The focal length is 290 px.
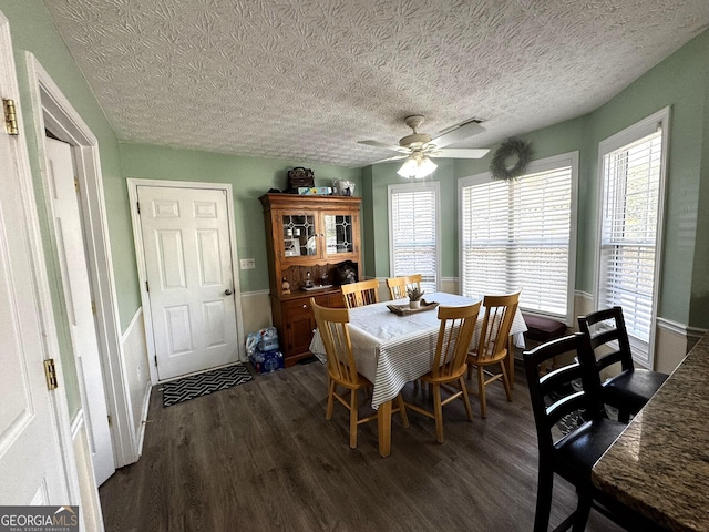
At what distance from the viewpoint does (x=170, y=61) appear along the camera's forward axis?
5.25ft

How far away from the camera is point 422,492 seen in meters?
1.63

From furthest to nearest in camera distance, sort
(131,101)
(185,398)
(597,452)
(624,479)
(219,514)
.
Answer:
(185,398) > (131,101) > (219,514) > (597,452) > (624,479)

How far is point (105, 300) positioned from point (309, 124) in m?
2.02

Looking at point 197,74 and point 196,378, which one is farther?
point 196,378

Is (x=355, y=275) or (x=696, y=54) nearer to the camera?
(x=696, y=54)

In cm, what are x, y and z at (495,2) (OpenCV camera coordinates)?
(63, -118, 129)

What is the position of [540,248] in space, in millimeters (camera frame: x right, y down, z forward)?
(2015, -186, 3129)

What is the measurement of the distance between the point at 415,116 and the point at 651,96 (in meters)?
1.58

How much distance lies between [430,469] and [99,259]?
2427mm

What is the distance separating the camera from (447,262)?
3.98 meters

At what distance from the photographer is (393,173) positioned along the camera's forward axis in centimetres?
396

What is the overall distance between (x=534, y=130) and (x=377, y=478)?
3459 mm

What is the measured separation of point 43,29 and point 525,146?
12.0 feet

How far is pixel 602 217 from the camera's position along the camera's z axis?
2527 millimetres

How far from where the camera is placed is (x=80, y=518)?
3.19 ft

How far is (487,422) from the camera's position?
2.20 metres

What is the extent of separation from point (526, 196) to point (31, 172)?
374 cm

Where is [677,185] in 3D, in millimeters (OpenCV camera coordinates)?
(2036, -506, 1816)

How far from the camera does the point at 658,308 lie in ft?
6.44

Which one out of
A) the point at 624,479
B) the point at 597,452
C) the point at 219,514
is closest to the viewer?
the point at 624,479

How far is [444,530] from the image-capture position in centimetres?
142

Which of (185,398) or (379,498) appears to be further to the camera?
(185,398)
